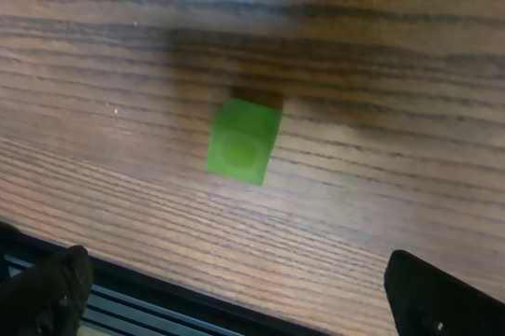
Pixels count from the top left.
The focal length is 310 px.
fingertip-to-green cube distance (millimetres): 48
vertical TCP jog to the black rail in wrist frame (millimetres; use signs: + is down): 125
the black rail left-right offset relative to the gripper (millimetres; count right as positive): -85
